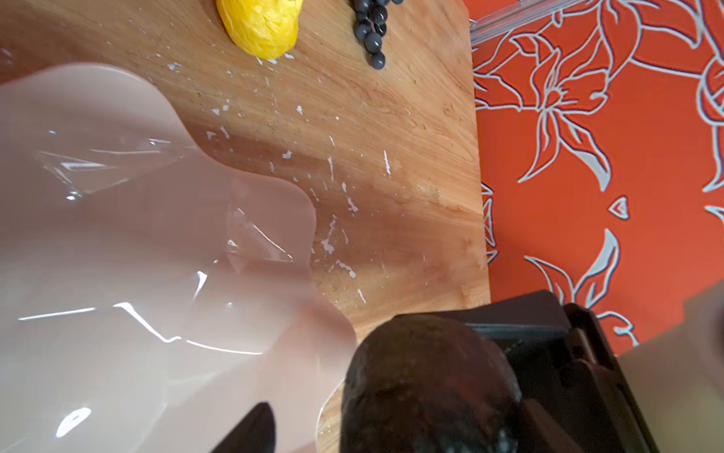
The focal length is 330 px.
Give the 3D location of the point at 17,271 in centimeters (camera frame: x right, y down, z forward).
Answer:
(-14.3, 1.8, 15.3)

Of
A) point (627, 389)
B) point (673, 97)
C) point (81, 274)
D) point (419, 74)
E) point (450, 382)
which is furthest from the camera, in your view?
point (673, 97)

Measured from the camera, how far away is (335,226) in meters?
0.33

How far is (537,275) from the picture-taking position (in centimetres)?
69.4

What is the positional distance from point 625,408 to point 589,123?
27.67 inches

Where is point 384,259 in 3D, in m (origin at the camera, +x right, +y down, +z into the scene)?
(0.029, 0.036, 0.387)

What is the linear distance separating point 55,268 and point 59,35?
0.359 ft

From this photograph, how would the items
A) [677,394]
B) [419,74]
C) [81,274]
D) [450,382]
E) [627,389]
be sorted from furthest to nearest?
[419,74], [81,274], [627,389], [677,394], [450,382]

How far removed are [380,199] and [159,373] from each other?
0.859ft

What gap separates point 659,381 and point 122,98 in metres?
0.23

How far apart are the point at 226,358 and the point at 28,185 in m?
0.12

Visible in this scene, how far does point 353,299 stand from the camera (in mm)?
336

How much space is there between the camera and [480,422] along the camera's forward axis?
7.2 cm

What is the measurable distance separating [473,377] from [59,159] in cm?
17.3

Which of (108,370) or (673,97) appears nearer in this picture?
(108,370)

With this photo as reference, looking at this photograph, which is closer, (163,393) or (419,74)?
(163,393)

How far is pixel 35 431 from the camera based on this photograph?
15.7 cm

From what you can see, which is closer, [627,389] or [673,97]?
[627,389]

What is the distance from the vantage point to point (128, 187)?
167 mm

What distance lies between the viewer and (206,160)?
177 millimetres

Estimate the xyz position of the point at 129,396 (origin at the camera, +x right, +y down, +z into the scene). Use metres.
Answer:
(-0.120, 0.083, 0.184)

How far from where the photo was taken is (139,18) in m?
0.21

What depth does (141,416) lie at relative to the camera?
0.19 metres
